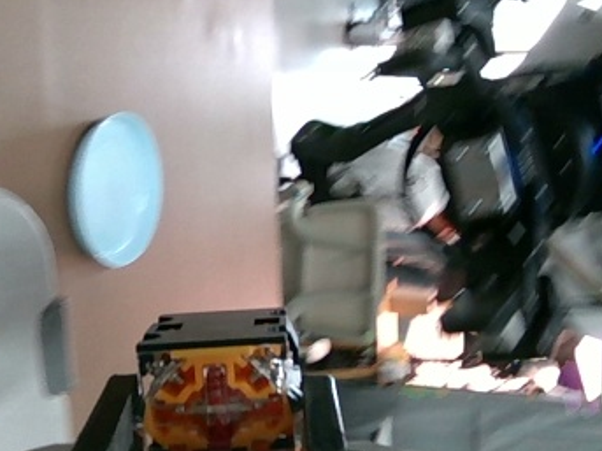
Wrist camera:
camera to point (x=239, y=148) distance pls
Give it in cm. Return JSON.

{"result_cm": 127.4}

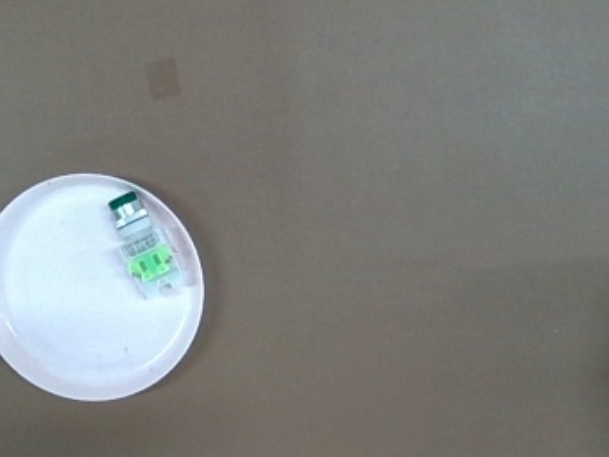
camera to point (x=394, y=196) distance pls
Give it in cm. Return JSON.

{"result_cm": 57.2}

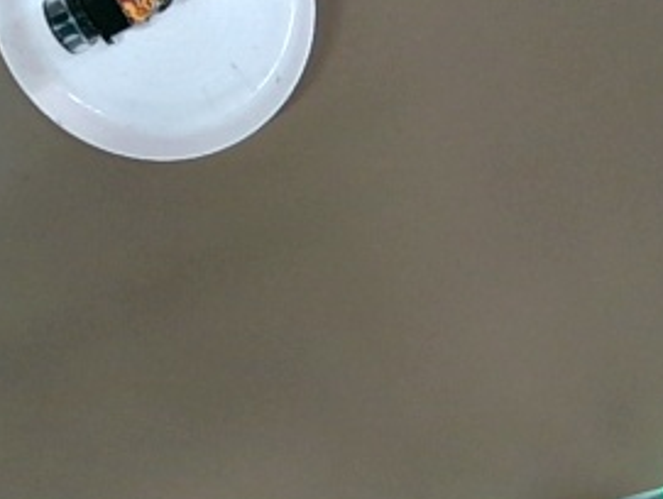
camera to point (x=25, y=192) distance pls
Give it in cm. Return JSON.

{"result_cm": 59.7}

